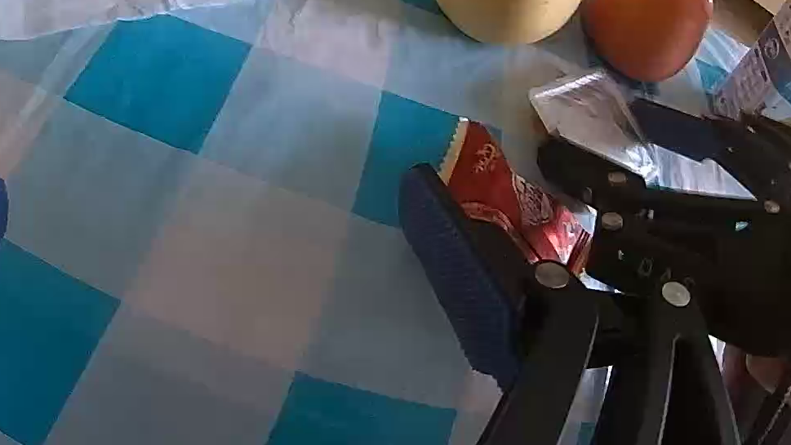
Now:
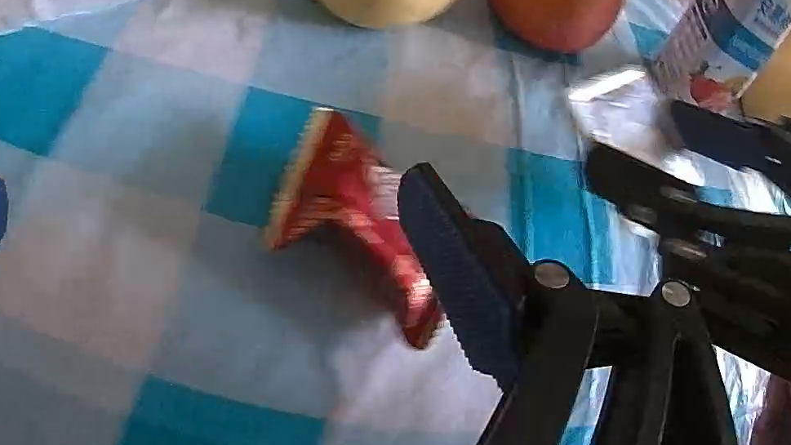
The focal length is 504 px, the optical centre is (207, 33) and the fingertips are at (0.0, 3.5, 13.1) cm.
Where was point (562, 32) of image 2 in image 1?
[648, 63]
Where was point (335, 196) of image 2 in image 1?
[485, 203]
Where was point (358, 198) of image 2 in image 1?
[504, 206]
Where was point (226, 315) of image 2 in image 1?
[374, 314]
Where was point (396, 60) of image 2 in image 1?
[510, 77]
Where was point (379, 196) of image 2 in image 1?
[522, 205]
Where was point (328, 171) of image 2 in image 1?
[475, 179]
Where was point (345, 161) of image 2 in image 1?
[489, 170]
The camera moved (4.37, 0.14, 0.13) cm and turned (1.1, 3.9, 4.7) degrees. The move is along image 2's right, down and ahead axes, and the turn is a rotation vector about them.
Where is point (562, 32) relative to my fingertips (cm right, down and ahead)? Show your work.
Same point in image 1: (648, 63)
Lens distortion: too large to triangulate
Depth ≈ 19.3 cm
Right of the camera ≈ 16.7 cm
Down from the camera ≈ -0.1 cm
From the fingertips = (right, down, depth) - fingertips = (16.7, -0.1, 19.3) - (0.0, 3.5, 13.1) = (16.7, -3.6, 6.2) cm
Is that point where the fingertips would close? no
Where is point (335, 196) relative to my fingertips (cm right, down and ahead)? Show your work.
Same point in image 1: (485, 203)
Lens distortion: too large to triangulate
Depth ≈ 13.8 cm
Right of the camera ≈ 3.7 cm
Down from the camera ≈ 4.7 cm
From the fingertips = (right, down, depth) - fingertips = (3.7, 4.7, 13.8) - (0.0, 3.5, 13.1) = (3.7, 1.2, 0.7) cm
Is that point where the fingertips would close? maybe
